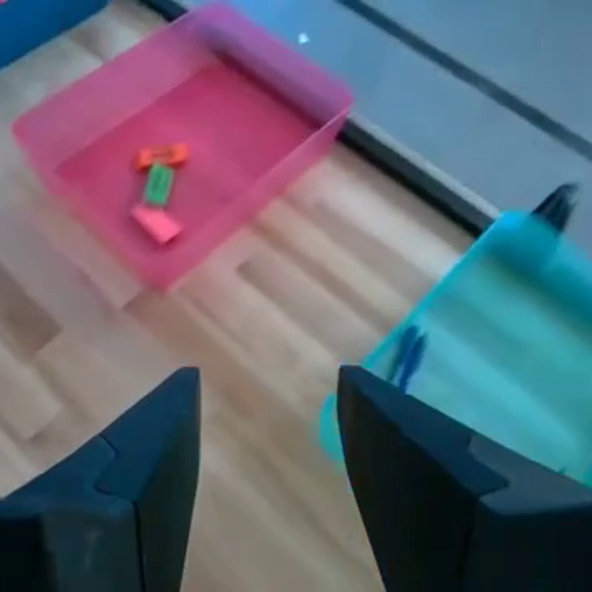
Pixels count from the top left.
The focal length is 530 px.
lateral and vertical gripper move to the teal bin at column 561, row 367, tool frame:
Right by 27.5 centimeters, then down by 15.9 centimeters
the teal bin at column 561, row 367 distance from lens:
45.2 centimeters
